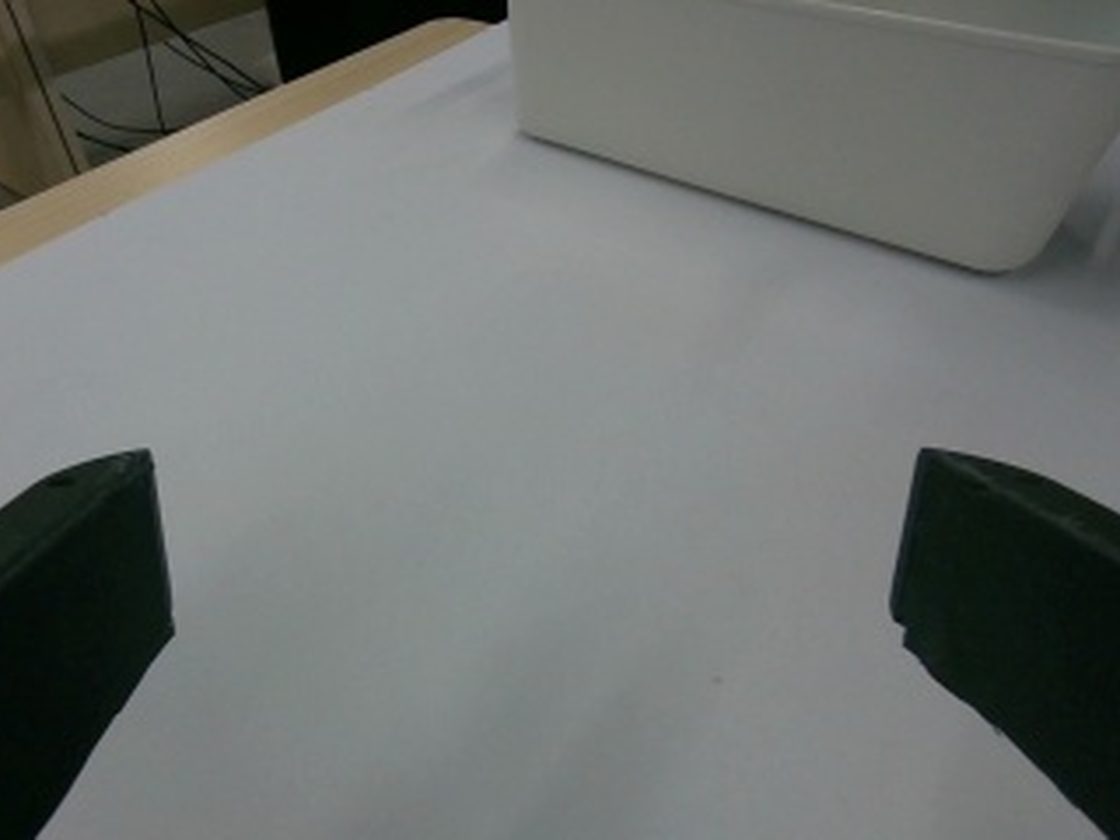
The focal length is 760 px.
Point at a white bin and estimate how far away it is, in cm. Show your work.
Location: (848, 120)
Endpoints: (530, 136), (1118, 136)
Apparent span = 1118 - 530 = 588 px
Real span ≈ 25.4 cm
Distance = focal length · real span / apparent span = 760 · 25.4 / 588 = 32.8 cm
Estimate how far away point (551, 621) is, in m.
0.215
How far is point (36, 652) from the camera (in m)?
0.067
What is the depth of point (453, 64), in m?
0.534
